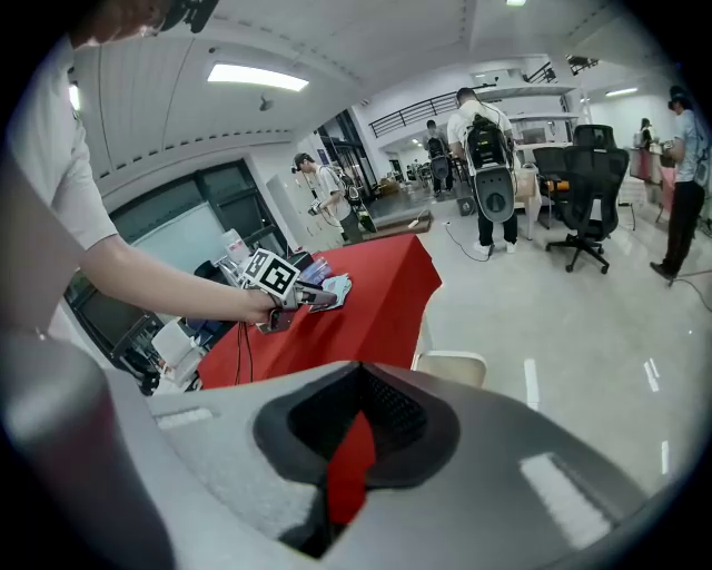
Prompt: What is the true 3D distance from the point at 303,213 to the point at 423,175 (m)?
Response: 4.37 meters

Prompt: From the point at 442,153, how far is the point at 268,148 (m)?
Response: 3.38 meters

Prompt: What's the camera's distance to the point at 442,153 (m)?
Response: 2.50 meters

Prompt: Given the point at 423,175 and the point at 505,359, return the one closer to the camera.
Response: the point at 505,359

